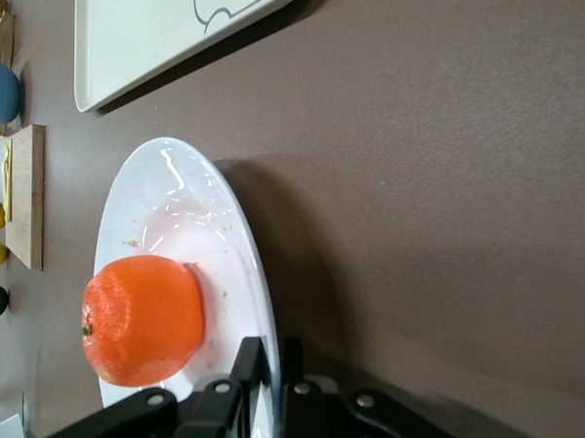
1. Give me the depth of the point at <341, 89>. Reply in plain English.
The camera depth at the point at <341, 89> is 15.8cm.
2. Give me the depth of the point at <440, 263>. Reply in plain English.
The camera depth at the point at <440, 263> is 12.6cm.
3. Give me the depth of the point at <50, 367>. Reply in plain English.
The camera depth at the point at <50, 367> is 58.9cm.
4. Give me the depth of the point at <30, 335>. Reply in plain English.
The camera depth at the point at <30, 335> is 72.8cm.
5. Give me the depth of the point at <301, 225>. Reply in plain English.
The camera depth at the point at <301, 225> is 17.5cm.
